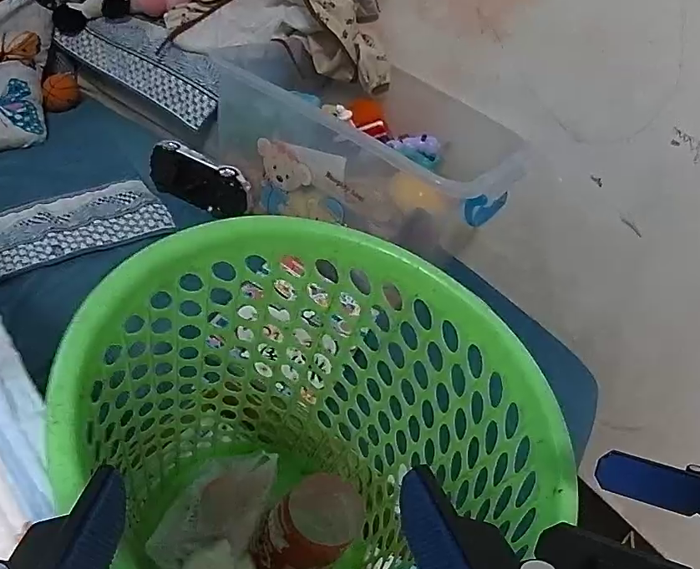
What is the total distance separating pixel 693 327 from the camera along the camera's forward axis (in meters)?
0.716

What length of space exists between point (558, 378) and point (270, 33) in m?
0.746

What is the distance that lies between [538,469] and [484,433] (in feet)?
0.182

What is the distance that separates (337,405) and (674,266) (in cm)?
63.1

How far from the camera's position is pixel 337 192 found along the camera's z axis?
2.238 ft

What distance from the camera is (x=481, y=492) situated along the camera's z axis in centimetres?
30.3

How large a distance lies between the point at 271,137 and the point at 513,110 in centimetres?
39.2

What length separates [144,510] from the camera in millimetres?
360

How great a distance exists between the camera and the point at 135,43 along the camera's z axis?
0.904m

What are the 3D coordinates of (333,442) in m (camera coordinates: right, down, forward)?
(-0.012, 0.134, 0.425)

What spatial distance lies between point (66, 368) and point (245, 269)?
141 millimetres

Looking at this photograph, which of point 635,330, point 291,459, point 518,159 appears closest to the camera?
point 291,459

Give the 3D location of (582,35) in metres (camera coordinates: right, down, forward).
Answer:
(0.365, -0.379, 0.659)

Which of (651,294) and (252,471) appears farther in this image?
(651,294)

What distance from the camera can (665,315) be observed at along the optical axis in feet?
2.432

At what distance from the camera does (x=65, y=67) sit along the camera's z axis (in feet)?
3.256

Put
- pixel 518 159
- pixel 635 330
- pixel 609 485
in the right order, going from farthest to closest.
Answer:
1. pixel 635 330
2. pixel 518 159
3. pixel 609 485

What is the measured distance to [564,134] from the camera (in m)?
0.745

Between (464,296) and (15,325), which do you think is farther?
(15,325)

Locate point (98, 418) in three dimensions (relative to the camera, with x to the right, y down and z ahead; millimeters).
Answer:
(-121, 64, 221)

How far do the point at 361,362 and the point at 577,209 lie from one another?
57.5 cm

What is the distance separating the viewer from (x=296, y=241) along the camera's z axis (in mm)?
321

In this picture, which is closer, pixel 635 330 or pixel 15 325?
pixel 15 325
